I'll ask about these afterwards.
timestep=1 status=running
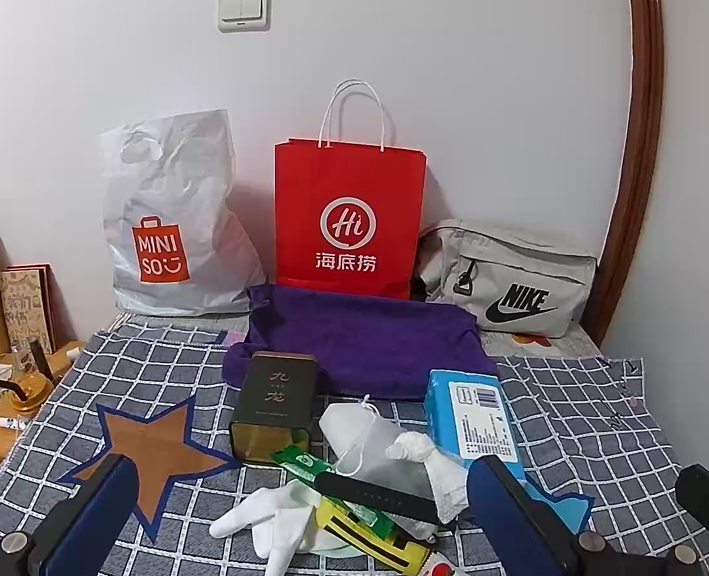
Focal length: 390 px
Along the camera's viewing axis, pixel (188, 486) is 0.327 m out.
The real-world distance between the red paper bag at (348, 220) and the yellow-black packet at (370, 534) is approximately 0.451 m.
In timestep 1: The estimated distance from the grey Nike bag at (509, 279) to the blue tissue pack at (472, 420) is 0.329 m.
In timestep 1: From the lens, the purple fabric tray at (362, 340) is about 0.597 m away.
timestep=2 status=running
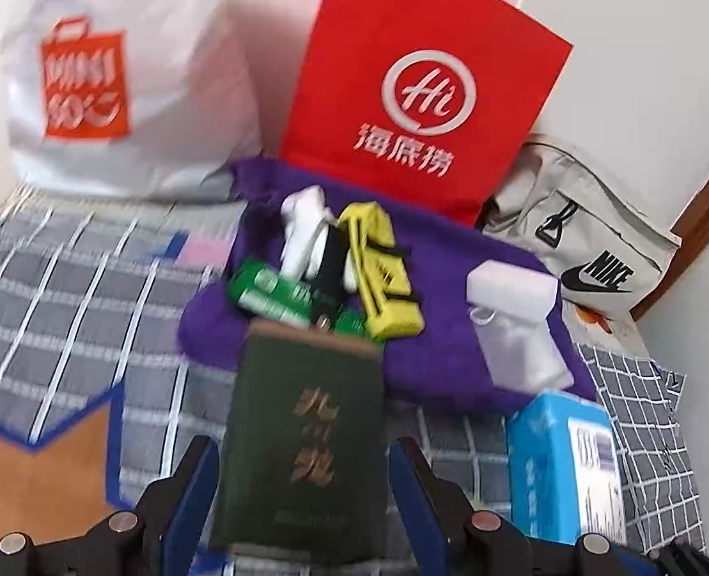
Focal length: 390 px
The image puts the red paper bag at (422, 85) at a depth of 0.320 m.
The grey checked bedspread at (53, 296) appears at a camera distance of 0.226 m.
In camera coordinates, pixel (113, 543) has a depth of 0.054 m.
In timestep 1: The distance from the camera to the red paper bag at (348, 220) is 0.609 m.
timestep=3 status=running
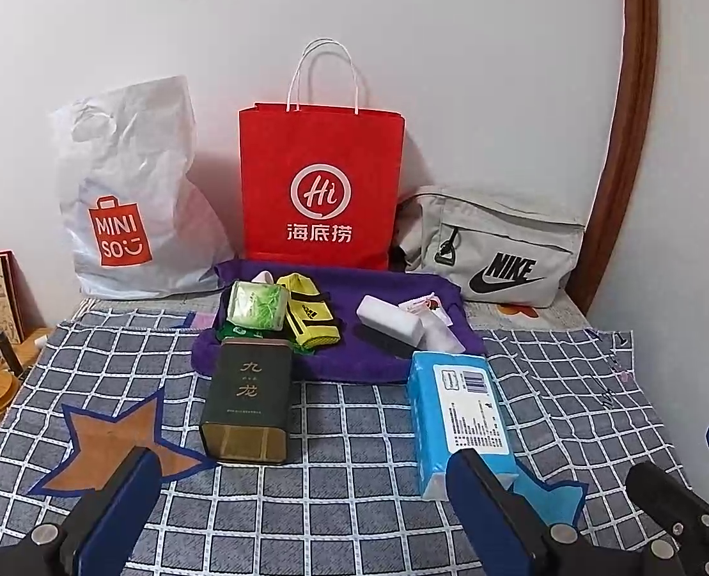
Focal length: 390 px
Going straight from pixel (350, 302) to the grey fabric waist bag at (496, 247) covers 0.256 m.
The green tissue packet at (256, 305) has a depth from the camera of 0.476 m.
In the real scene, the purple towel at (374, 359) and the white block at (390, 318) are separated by 0.067 m, point to point.
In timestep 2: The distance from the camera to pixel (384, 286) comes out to 0.306 m.
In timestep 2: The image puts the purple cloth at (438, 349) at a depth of 0.323 m.
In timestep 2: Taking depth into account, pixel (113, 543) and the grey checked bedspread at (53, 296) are 0.248 m apart.
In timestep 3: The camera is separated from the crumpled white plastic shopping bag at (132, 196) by 0.431 m.
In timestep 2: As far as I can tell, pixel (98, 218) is 0.287 m from the camera.
